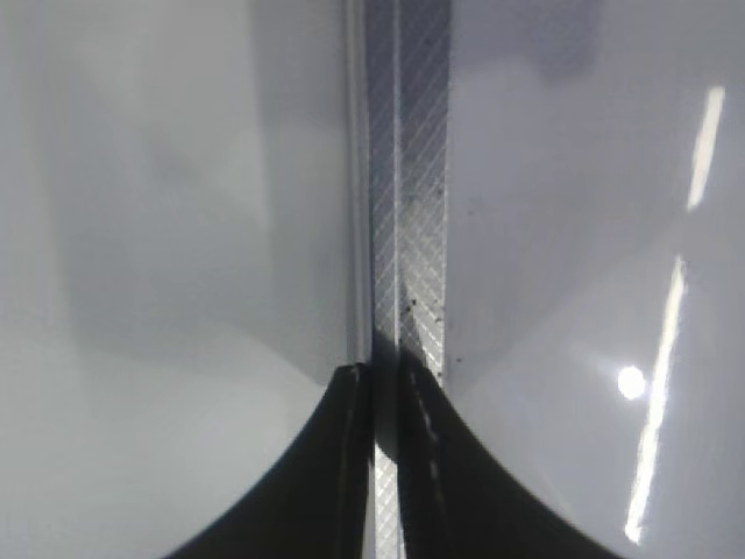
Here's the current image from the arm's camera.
**distance gripper fingertips→the frame strip at (408, 233)?
A) 13.6 centimetres
B) 25.5 centimetres
C) 3.9 centimetres
D) 7.3 centimetres**
C)

